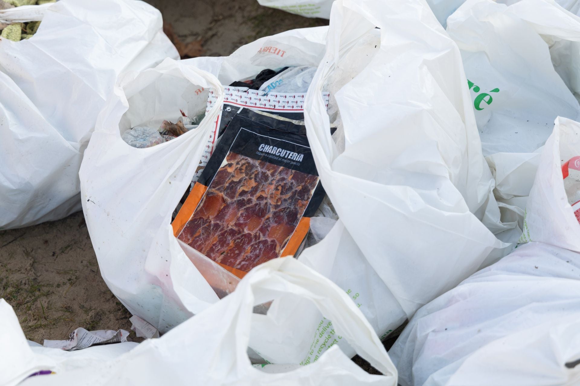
Before I do anything, I need to know how wide the sealed meat package is.
6.4 in
Exceeds 30 in in width: the bag filled with trash at (177, 173)?
nope
How far is the paper scrap at (87, 339) from where the picture was taken?
35.3 in
Please tell me whether the sealed meat package or the plastic bag handle at (313, 292) is farther from the camera.
the sealed meat package
Let me know the depth of the bag filled with trash at (177, 173).
32.1 in
